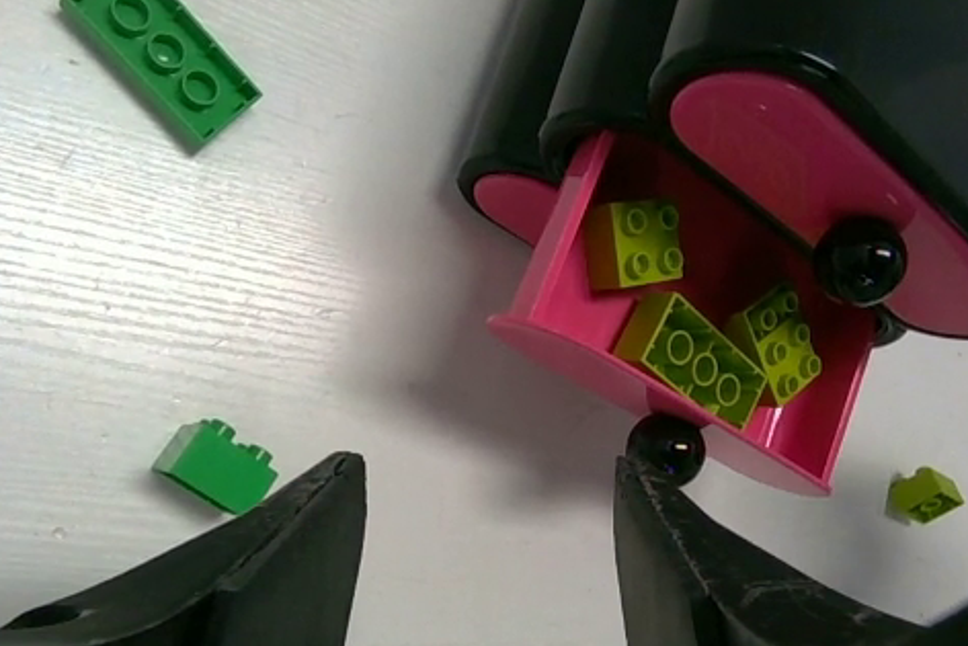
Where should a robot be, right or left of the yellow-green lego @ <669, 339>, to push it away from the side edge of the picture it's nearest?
Right

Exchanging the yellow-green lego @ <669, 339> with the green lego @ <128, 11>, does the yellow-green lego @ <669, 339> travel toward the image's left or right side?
Left

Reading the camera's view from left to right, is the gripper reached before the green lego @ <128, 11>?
No

